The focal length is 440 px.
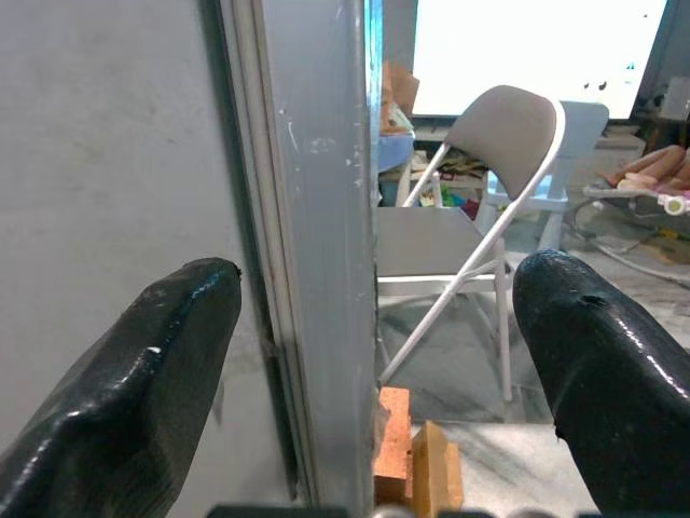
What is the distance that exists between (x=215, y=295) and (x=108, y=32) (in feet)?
0.31

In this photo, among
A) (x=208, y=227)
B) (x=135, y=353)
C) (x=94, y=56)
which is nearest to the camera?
(x=135, y=353)

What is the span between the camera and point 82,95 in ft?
0.43

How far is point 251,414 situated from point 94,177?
0.446 feet

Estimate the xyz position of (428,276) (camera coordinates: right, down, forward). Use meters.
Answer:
(0.167, 0.036, 0.913)

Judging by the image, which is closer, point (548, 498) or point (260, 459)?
point (260, 459)

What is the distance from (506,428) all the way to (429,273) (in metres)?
0.43

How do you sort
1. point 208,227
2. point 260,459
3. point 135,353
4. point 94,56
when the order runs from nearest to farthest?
point 135,353 → point 94,56 → point 208,227 → point 260,459

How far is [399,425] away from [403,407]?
0.04 meters

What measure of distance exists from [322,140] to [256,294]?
0.08 metres

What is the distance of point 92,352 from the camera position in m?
0.07

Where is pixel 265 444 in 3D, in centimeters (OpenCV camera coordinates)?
(-4.4, 9.9, 23.6)

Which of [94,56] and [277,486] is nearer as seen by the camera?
[94,56]

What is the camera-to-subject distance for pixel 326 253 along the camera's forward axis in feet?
0.60

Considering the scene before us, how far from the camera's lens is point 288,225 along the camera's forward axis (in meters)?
0.17

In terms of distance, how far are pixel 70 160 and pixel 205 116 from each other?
0.145 ft

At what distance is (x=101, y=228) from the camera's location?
15.1 cm

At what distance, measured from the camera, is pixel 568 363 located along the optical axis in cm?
7.7

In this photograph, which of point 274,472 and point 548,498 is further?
point 548,498

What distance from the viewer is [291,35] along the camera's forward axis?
13.7 centimetres

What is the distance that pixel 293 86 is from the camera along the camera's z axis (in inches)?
5.69

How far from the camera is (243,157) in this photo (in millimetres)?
155

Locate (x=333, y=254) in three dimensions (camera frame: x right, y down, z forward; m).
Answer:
(-0.006, -0.002, 0.186)
